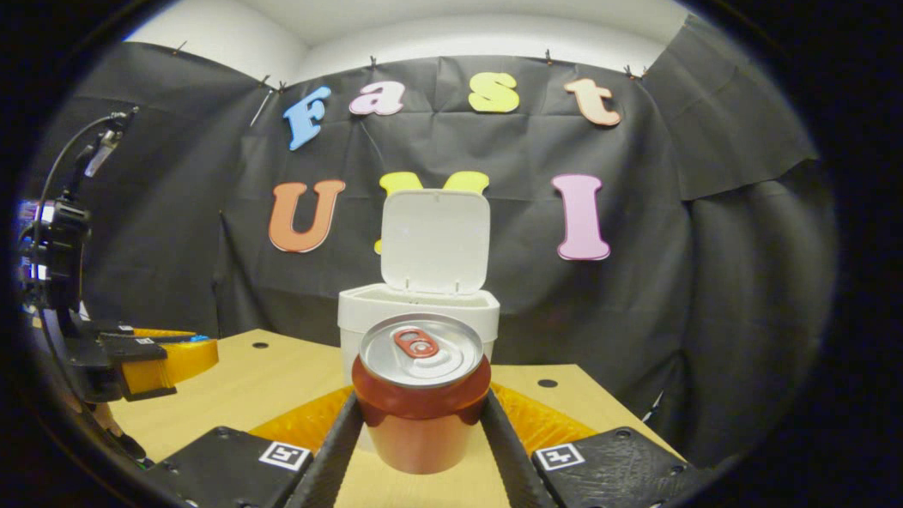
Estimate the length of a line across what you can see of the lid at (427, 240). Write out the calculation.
Actual size: about 19.4 cm
Edge pixels: (381, 237), (489, 244)
Apparent size = sqrt((489 - 381)^2 + (244 - 237)^2) = 108 px
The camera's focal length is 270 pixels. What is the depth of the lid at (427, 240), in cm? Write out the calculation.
Depth = focal length * actual size / apparent size = 270 * 19.4 / 108 = 48.5 cm
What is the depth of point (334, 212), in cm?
89.5
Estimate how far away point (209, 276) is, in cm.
87.5
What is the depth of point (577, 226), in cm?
72.0
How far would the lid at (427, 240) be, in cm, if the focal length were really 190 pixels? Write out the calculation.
Depth = focal length * actual size / apparent size = 190 * 19.4 / 108 = 34.1 cm
